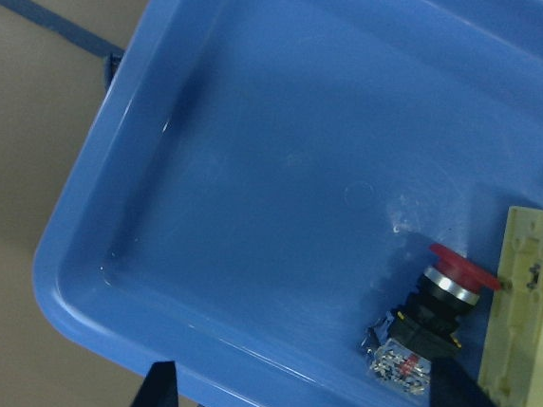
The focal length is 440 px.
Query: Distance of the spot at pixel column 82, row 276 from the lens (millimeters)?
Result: approx. 228 millimeters
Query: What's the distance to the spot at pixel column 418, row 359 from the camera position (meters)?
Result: approx. 0.221 meters
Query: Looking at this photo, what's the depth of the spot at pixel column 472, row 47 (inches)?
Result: approx. 9.1 inches
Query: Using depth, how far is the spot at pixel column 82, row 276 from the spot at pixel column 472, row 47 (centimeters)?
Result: approx. 23.6 centimeters
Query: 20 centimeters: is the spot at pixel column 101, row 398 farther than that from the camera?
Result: yes
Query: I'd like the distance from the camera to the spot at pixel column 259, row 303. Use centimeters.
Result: approx. 24.8 centimeters
